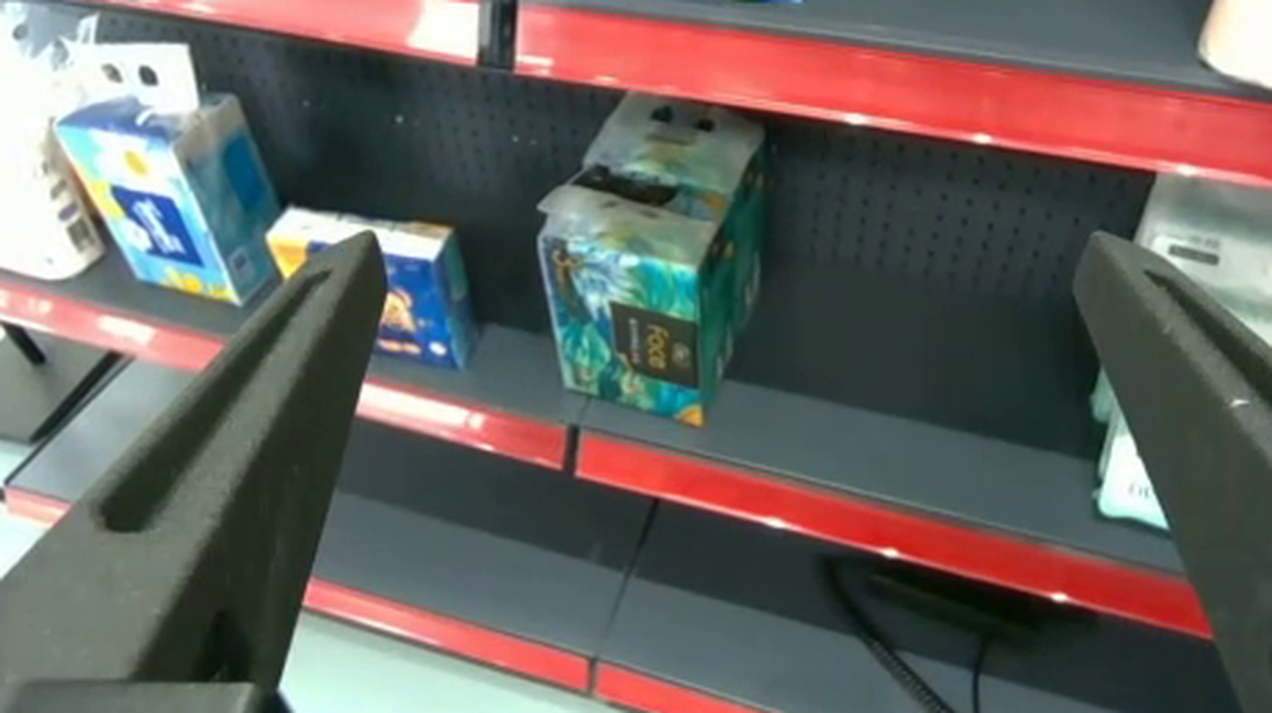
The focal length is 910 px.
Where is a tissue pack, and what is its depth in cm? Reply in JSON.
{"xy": [167, 164], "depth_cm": 74.0}
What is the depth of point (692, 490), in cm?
73.5
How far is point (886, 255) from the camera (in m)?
0.884
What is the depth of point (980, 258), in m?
0.858
